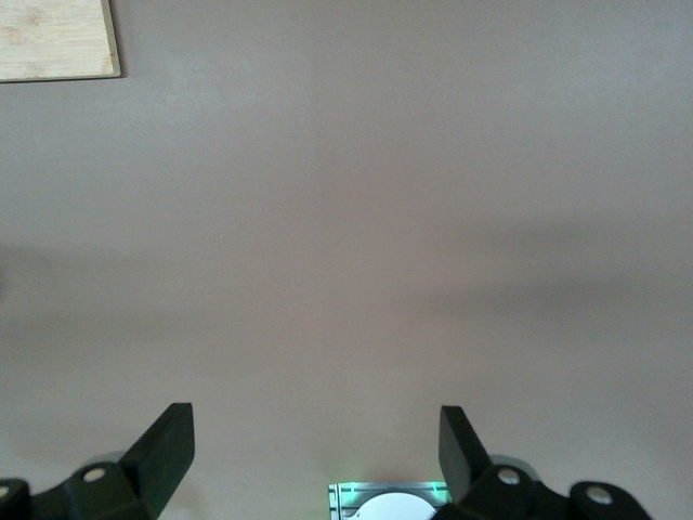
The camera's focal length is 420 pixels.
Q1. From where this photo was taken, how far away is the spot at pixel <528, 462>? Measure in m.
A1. 0.655 metres

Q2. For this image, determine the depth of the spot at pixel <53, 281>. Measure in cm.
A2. 59.3 centimetres

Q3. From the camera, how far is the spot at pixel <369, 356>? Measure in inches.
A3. 24.1 inches

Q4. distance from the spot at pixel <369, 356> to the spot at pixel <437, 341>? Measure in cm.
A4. 10.1 centimetres

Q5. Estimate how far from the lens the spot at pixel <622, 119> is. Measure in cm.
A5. 50.5 centimetres

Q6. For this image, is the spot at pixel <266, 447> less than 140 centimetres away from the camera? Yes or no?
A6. yes

